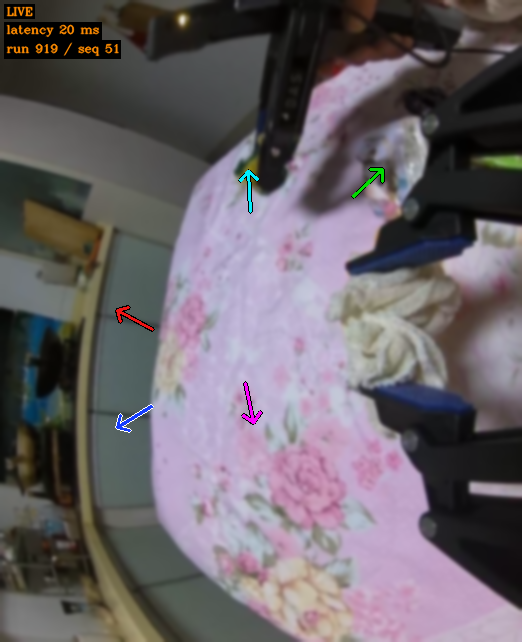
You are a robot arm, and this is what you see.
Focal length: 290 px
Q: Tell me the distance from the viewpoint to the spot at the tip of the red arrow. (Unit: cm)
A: about 105.6 centimeters
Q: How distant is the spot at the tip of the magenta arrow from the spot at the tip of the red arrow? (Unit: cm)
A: about 97.2 centimeters
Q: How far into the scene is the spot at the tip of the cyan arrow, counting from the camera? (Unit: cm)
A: about 20.8 centimeters
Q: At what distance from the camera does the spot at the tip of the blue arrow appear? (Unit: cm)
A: about 93.9 centimeters
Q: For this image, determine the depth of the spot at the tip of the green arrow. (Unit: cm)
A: about 15.7 centimeters
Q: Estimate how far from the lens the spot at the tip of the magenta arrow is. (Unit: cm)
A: about 27.0 centimeters
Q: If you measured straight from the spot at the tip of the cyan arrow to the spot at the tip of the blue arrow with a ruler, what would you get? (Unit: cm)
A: about 102.5 centimeters
